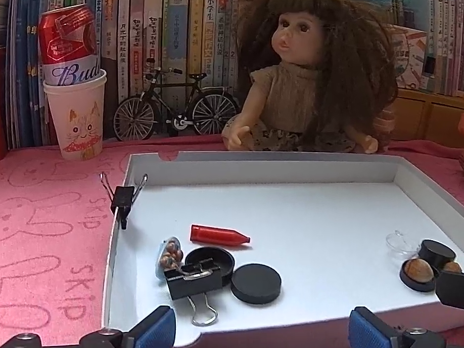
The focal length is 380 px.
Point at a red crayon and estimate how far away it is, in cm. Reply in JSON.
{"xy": [219, 235], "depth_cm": 28.6}
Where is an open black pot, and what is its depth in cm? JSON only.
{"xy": [212, 260], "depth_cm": 24.4}
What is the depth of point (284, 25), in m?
0.397
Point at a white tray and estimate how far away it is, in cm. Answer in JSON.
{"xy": [444, 202], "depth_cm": 35.2}
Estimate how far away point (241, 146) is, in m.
0.398
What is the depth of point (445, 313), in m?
0.218
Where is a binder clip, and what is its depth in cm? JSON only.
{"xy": [194, 280], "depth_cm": 22.6}
